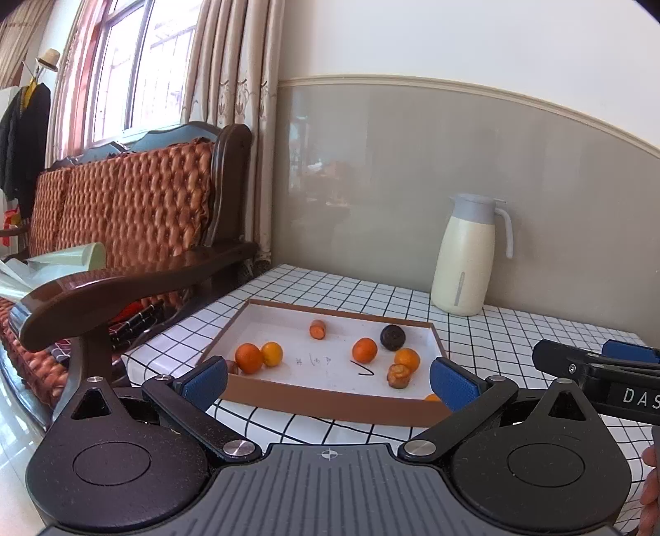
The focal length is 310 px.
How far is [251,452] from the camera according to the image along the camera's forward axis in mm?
59

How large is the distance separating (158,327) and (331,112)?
27.86 inches

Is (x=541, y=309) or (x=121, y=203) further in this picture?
(x=121, y=203)

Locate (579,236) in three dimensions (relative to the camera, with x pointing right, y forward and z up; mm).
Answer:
(669, 616, 128)

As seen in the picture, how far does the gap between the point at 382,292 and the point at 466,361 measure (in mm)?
316

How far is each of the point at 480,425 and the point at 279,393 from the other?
30.7 centimetres

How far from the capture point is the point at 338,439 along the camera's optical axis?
1.058 ft

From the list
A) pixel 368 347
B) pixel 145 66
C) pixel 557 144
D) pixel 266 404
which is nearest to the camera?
pixel 266 404

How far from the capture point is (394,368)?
1.393 feet

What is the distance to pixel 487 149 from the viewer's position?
651mm

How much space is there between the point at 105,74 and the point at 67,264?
55.28 inches

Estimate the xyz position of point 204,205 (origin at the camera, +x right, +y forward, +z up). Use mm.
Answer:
(-327, 741, 208)

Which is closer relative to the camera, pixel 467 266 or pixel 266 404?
pixel 266 404

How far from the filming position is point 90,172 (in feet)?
3.017

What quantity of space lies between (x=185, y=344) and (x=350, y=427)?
0.964ft

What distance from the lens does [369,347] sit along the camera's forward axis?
1.497 feet

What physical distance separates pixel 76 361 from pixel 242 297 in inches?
14.91

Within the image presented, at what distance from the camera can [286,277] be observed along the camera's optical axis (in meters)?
0.800

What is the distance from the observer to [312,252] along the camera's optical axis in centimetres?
89.6

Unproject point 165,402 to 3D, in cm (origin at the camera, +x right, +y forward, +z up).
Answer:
(-4.7, 7.5, -3.4)

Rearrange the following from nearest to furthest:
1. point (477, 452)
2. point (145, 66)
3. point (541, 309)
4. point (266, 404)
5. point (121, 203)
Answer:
point (477, 452), point (266, 404), point (541, 309), point (121, 203), point (145, 66)

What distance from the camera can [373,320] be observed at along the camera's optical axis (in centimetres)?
52.6

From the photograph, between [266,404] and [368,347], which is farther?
[368,347]
